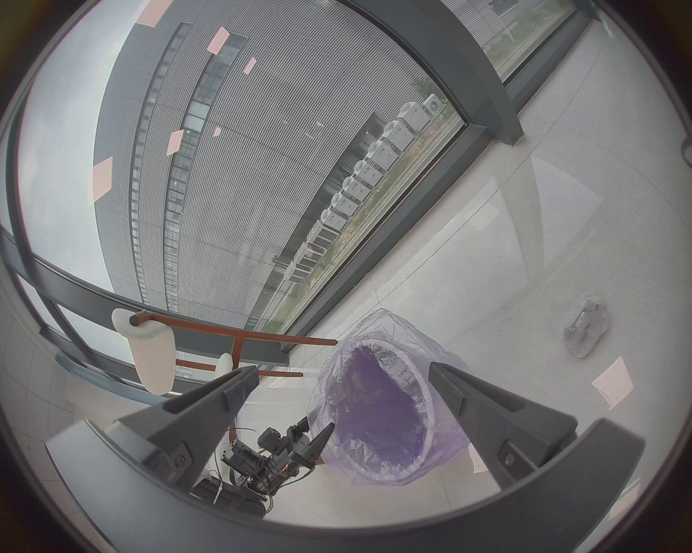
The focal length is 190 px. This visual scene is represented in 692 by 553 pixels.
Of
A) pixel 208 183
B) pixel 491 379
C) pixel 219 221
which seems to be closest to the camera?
pixel 491 379

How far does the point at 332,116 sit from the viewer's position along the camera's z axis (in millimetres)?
391

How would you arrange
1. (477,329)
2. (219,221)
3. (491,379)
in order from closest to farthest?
(491,379) < (477,329) < (219,221)

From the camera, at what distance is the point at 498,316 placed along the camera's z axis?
1.036 ft

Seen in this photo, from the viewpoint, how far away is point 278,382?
43.94 inches

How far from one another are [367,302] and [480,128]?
68.1 centimetres

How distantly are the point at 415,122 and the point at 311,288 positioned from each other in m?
0.77

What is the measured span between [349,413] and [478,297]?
369 mm

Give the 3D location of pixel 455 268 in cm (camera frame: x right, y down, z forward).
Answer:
(28.3, -2.3, 43.0)

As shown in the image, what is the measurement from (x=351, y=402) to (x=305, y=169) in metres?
0.60

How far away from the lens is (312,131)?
41.6 cm

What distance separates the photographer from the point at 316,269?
796 mm

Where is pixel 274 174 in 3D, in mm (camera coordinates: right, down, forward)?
(-208, -304, 487)

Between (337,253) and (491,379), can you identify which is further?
(337,253)

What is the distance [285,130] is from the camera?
40.0 centimetres

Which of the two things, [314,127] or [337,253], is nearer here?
[314,127]

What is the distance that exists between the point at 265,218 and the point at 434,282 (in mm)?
565

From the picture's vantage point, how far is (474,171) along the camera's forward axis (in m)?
0.43

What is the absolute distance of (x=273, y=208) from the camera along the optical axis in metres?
0.57

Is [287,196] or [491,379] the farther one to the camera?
[287,196]

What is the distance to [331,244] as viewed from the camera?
2.334ft

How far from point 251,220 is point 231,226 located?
0.08 m

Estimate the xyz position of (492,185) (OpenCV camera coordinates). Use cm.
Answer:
(39.3, -24.5, 37.7)
